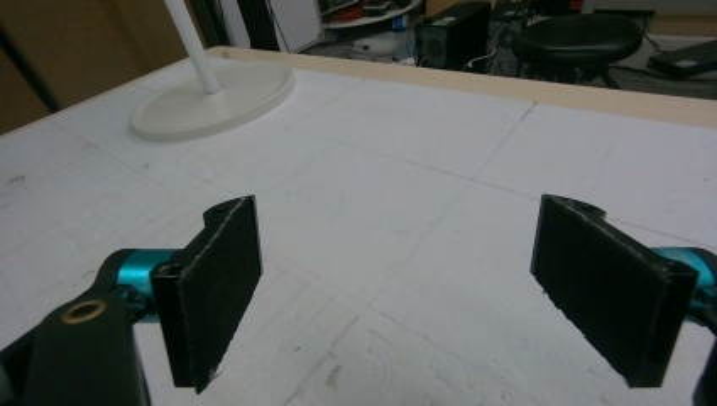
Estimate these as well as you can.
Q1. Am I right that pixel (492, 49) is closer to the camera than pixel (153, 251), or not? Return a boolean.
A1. false

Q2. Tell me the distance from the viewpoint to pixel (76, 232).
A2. 0.30 meters

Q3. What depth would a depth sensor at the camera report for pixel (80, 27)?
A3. 1.23 meters

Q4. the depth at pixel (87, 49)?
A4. 1.27 meters

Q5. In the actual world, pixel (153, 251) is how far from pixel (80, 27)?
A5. 1.58 meters

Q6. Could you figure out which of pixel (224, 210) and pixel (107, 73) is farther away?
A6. pixel (107, 73)

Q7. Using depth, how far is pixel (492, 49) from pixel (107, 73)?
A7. 1.51 meters

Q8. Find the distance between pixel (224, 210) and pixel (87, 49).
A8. 1.58 meters

